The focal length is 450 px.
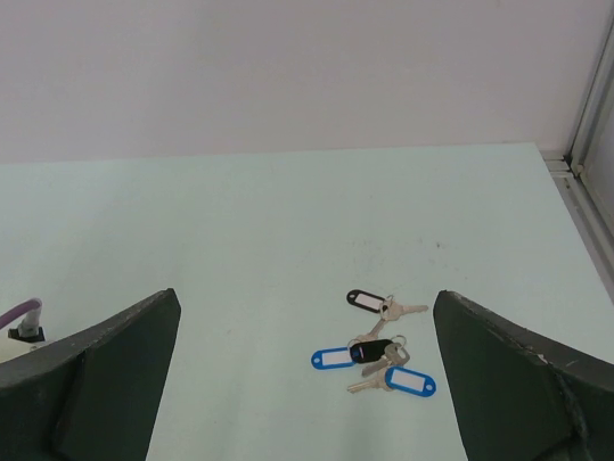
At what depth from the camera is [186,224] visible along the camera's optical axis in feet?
2.134

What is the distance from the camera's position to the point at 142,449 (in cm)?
11.7

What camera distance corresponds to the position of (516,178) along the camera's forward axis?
0.644m

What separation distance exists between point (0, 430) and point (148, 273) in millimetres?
544

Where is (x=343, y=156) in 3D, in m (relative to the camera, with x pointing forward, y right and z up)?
(0.736, 0.060, 0.121)

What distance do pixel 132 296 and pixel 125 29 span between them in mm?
395

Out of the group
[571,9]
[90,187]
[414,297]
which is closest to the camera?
[414,297]

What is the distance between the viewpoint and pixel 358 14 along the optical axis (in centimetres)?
61.2

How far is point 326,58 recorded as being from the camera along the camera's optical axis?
0.657 meters

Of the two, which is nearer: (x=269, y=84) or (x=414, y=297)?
(x=414, y=297)

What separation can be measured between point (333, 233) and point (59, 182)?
0.510 metres

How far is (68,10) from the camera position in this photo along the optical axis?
65.2 cm

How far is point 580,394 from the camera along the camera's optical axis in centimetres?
6.8

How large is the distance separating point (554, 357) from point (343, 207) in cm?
55.4

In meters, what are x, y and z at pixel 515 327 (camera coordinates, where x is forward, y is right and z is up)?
(0.106, 0.051, -0.024)

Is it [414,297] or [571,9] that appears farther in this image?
[571,9]

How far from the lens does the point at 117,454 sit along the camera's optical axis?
0.101m

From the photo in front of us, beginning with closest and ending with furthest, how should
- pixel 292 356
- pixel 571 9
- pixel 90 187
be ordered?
pixel 292 356 → pixel 571 9 → pixel 90 187

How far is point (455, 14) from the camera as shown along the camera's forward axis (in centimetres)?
59.9

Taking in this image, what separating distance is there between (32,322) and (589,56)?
0.731 metres

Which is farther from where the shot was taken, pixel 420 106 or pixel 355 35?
pixel 420 106

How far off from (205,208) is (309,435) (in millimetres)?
383

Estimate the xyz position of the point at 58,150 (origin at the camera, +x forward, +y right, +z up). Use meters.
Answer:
(0.821, -0.456, 0.146)
